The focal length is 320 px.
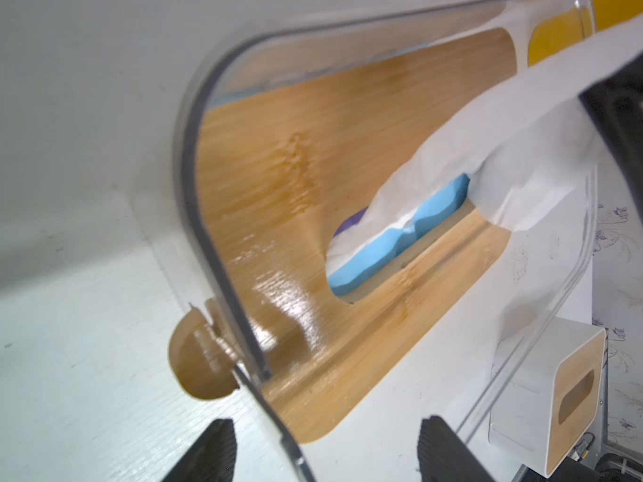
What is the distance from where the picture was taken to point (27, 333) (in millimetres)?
120

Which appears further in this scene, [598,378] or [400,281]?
[598,378]

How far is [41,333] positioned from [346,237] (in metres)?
0.12

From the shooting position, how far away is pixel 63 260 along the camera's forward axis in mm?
125

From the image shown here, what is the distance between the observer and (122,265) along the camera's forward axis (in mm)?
136

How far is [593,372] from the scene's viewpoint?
0.38 meters

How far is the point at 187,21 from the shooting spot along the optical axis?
0.14 meters

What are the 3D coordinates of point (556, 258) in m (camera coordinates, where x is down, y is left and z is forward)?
(0.023, -0.323, 0.425)

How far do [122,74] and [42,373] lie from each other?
115 mm

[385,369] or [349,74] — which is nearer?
[349,74]

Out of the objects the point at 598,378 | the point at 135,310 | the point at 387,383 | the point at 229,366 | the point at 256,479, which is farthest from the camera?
the point at 598,378

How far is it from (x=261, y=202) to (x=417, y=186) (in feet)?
0.19

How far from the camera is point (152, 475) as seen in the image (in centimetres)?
14.8

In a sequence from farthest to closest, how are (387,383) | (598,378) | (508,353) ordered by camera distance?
1. (598,378)
2. (508,353)
3. (387,383)

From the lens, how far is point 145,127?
137mm

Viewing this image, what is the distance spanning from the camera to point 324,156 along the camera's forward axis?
9.5cm

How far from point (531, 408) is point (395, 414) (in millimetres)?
170

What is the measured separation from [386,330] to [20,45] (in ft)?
0.54

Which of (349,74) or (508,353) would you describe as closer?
(349,74)

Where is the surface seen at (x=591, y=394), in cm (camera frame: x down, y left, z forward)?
(18.3, -34.2, 38.5)

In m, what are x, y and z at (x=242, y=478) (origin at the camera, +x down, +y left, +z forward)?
(0.126, 0.044, 0.176)

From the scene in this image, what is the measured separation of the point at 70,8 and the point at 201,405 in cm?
16.6

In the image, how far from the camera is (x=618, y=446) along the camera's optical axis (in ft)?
2.25
